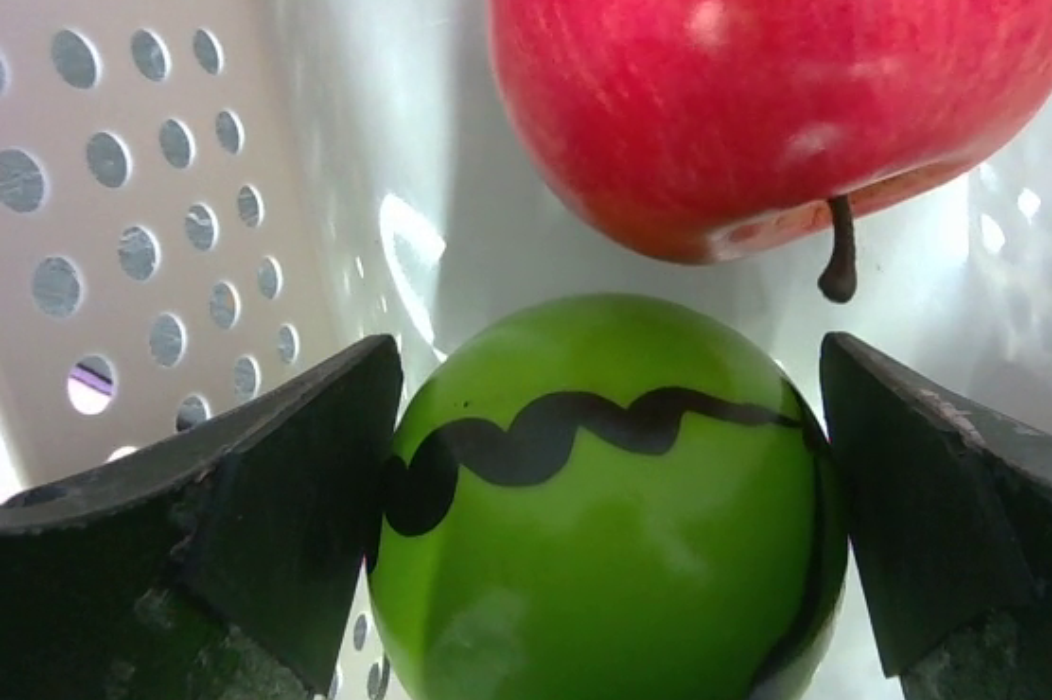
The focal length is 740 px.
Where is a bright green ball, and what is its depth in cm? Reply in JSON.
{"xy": [612, 502], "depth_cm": 9.5}
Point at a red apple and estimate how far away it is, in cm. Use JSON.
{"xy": [776, 10], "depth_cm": 7.9}
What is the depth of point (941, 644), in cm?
9.4
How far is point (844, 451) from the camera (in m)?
0.131
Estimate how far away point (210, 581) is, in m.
0.079
